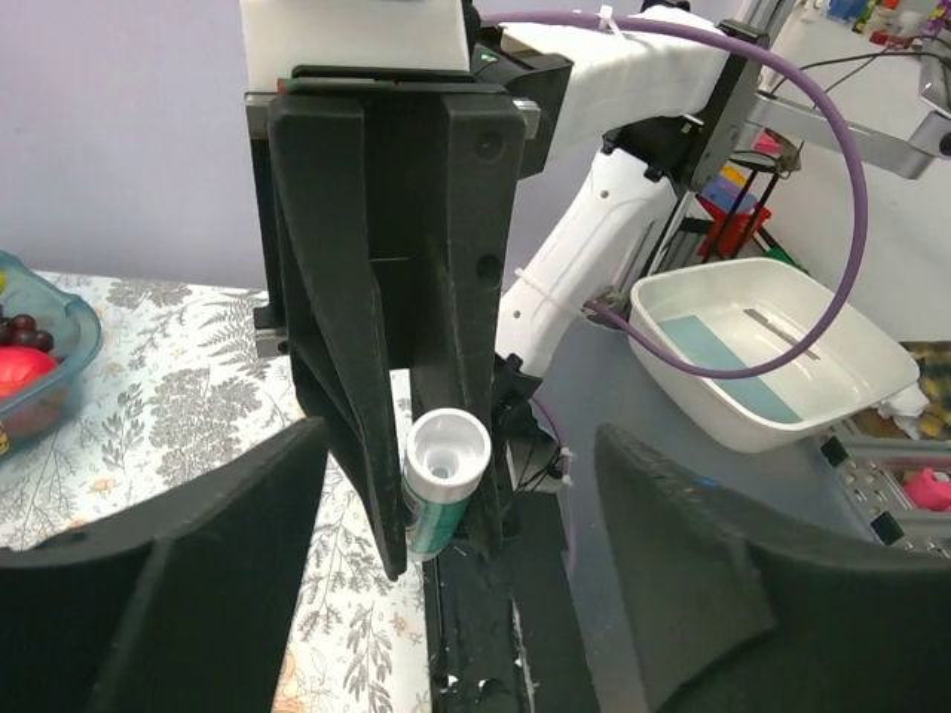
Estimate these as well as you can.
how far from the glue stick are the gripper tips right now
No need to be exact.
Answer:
1 cm
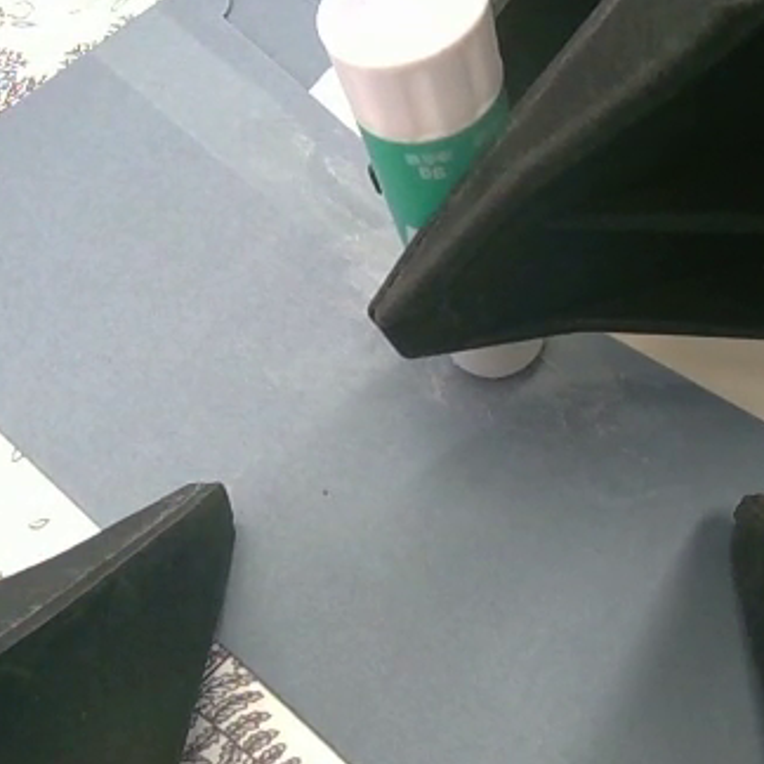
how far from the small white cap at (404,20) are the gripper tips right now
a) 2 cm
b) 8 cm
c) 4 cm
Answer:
b)
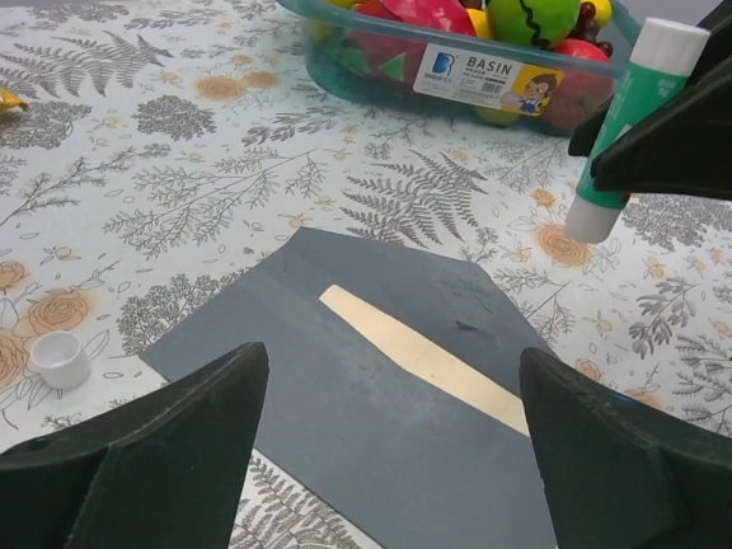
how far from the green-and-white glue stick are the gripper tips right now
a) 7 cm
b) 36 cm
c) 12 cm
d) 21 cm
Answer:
c)
